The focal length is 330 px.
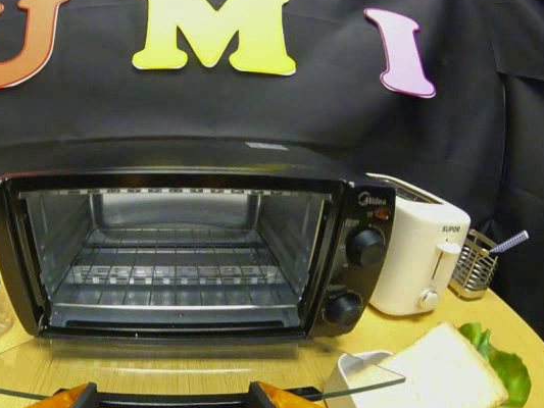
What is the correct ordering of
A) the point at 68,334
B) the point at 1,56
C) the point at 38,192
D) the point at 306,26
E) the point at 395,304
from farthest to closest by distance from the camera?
the point at 306,26, the point at 1,56, the point at 395,304, the point at 68,334, the point at 38,192

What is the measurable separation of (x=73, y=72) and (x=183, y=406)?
659 millimetres

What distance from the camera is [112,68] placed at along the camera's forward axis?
53.7cm

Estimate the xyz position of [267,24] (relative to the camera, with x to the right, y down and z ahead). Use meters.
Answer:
(0.025, -0.436, 0.605)

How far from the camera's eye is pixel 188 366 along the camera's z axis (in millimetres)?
254

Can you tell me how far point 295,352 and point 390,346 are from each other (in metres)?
0.119

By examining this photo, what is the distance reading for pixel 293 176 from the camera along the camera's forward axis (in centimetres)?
24.0

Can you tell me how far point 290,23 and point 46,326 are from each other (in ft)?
2.462

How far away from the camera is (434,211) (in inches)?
13.56

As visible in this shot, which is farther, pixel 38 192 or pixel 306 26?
pixel 306 26

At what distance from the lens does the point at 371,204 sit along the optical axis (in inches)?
10.14

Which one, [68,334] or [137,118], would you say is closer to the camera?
[68,334]

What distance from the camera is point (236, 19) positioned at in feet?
1.922

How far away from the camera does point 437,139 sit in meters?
0.732

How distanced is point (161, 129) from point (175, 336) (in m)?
0.462

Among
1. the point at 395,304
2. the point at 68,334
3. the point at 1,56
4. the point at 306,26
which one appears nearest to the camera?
the point at 68,334

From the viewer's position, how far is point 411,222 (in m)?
0.336

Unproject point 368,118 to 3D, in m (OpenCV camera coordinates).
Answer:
(0.226, -0.220, 0.696)

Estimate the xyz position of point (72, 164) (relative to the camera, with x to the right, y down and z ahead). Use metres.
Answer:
(-0.150, -0.041, 0.219)

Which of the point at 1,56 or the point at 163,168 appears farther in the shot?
the point at 1,56

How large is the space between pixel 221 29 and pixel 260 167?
515mm

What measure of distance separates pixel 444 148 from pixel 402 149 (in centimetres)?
13.4

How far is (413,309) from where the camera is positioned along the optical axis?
1.224ft
